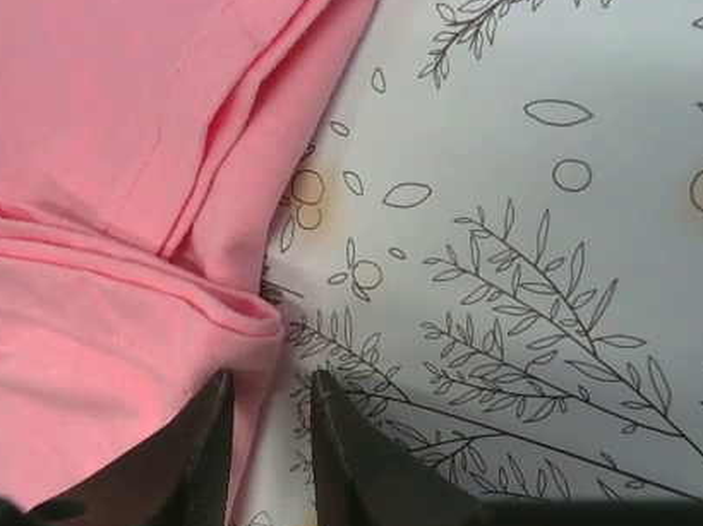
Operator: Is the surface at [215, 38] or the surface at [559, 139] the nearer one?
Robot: surface at [559, 139]
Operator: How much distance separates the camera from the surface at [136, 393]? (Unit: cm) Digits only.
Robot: 17
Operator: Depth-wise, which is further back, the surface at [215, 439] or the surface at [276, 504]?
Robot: surface at [276, 504]
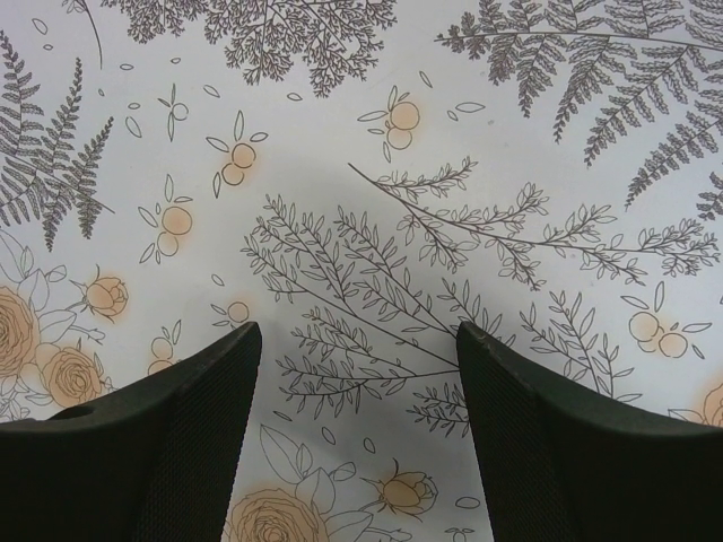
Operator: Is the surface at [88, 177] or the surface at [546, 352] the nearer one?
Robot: surface at [546, 352]
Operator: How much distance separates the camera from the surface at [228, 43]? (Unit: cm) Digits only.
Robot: 16
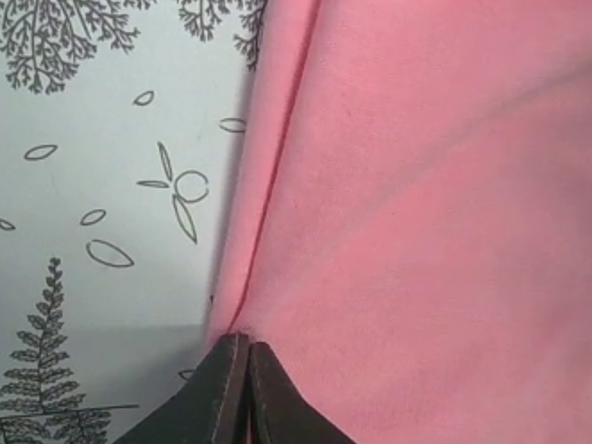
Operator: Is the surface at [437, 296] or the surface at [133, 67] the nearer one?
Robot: surface at [133, 67]
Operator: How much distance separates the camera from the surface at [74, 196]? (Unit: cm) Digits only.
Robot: 13
